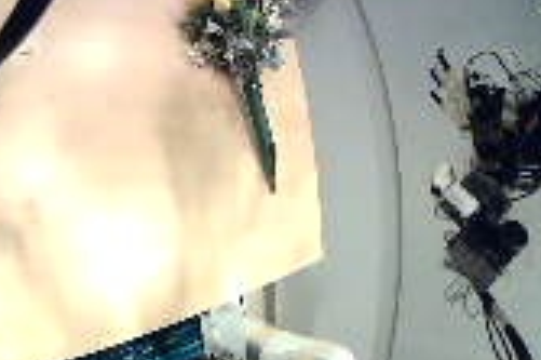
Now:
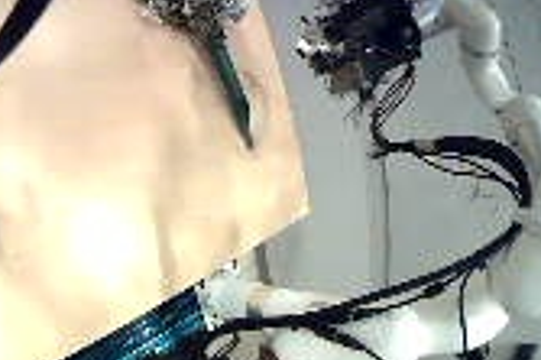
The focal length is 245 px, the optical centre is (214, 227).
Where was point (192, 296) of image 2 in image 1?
[196, 324]
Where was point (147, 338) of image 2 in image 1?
[146, 358]
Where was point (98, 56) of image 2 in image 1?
[143, 88]
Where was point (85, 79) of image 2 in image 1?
[128, 108]
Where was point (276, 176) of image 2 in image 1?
[294, 222]
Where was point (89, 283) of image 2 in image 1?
[100, 296]
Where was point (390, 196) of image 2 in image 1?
[404, 251]
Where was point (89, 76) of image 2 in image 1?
[131, 105]
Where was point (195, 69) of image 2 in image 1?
[230, 112]
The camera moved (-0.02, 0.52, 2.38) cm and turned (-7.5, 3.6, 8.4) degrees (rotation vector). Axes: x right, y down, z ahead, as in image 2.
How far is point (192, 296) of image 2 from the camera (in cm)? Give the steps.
In image 1: (196, 324)
Lens distortion: small
With the camera's turn undone = (196, 324) rotated by (7.5, -3.6, -8.4) degrees = (193, 292)
Shift in y = 292 - 296 = -4 px, too small to triangulate
Estimated depth: about 52.4 cm
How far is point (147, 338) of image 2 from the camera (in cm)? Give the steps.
In image 1: (146, 358)
Lens distortion: too large to triangulate
Estimated depth: about 46.9 cm
